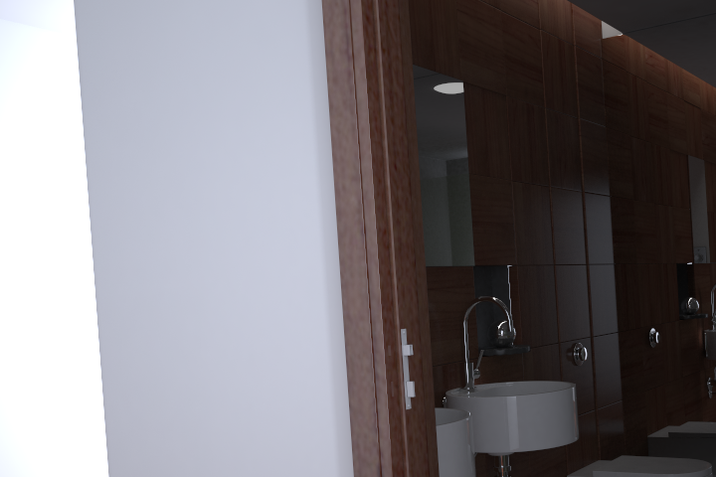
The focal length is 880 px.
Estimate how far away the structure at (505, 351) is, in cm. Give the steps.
Edge pixels: (480, 352), (530, 349)
Real size ~ 18.1 cm
Apparent size = sqrt((530 - 480)**2 + (352 - 349)**2) = 50 px
Distance = focal length * real size / apparent size = 880 * 18.1 / 50 = 318.6 cm
